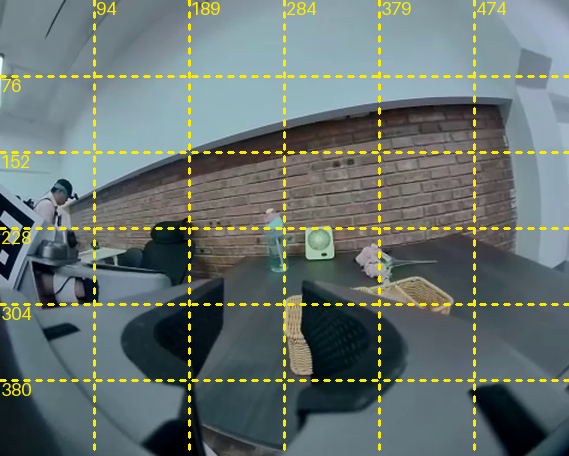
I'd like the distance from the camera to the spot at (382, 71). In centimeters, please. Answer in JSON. {"answer_cm": 56.8}
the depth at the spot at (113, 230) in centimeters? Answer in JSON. {"answer_cm": 142.2}
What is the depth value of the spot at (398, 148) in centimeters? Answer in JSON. {"answer_cm": 74.8}
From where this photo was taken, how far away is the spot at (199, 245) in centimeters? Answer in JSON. {"answer_cm": 112.0}
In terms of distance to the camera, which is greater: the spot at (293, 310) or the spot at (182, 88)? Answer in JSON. {"answer": "spot at (182, 88)"}
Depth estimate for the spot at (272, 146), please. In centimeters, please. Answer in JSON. {"answer_cm": 88.5}
